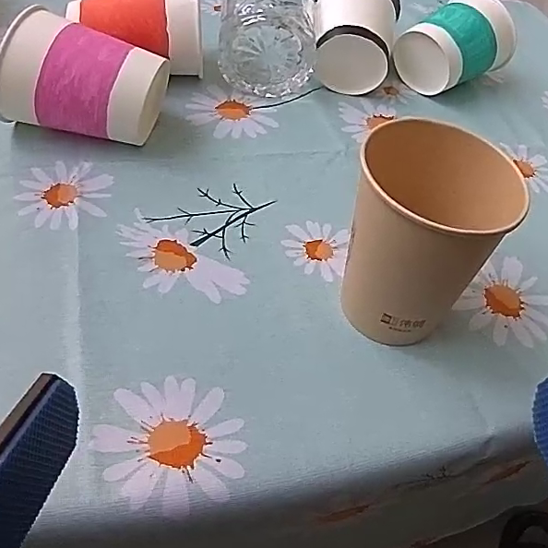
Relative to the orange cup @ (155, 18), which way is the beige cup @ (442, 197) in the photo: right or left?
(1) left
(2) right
(2) right
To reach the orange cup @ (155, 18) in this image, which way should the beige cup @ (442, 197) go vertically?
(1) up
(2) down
(1) up
